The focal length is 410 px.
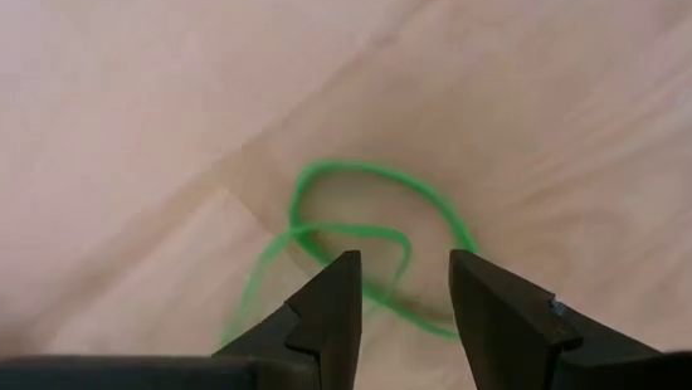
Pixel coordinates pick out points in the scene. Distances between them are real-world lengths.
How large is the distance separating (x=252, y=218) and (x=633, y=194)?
0.11 m

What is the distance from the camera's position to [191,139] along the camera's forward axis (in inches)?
4.82

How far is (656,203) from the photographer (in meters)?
0.12

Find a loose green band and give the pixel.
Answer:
(362,240)

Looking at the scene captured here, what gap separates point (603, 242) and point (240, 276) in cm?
11.2

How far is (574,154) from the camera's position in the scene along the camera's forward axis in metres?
0.11

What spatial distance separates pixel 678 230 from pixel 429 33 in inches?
3.72

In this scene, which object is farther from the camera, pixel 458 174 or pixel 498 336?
pixel 458 174

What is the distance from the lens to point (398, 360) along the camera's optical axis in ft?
0.43

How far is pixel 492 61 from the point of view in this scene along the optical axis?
11.1 centimetres

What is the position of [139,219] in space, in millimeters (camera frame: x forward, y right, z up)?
(129, -64, -8)

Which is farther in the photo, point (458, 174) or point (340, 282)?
point (458, 174)

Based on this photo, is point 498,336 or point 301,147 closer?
point 498,336

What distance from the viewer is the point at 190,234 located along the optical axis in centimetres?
12.9

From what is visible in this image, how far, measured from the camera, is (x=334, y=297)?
76 millimetres

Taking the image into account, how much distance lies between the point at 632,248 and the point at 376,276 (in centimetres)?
7.8

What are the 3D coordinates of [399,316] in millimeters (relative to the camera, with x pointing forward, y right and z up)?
(129, 17, -39)

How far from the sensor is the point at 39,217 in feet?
0.43
